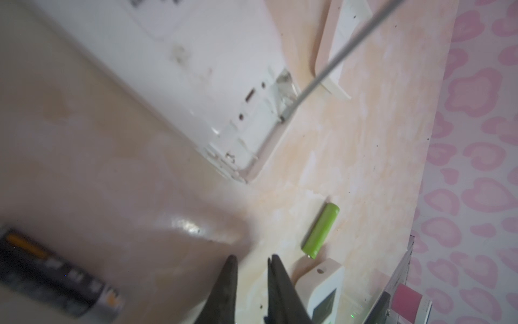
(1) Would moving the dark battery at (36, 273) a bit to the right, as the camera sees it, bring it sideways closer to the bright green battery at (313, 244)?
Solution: yes
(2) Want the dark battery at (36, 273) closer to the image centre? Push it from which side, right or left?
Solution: left
